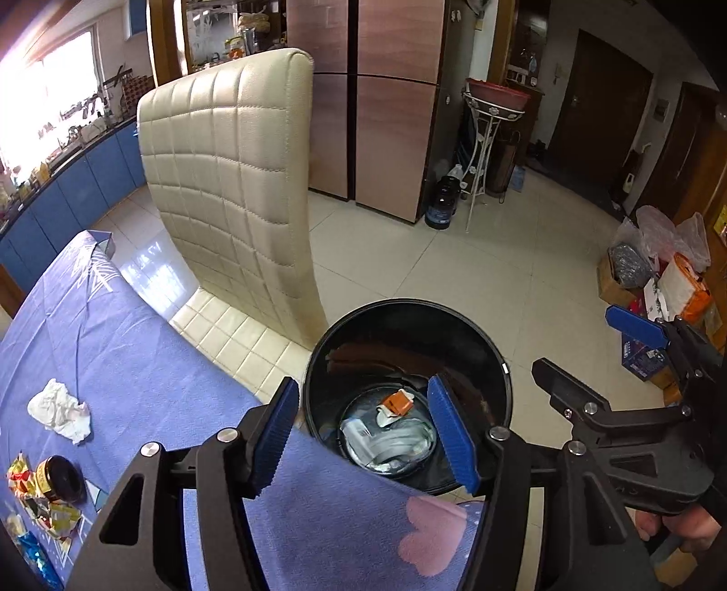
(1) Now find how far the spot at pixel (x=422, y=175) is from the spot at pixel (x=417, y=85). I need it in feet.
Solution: 1.5
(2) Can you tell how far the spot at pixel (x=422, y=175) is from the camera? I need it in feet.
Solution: 4.1
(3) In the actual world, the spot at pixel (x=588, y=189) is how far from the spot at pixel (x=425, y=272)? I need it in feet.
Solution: 9.2
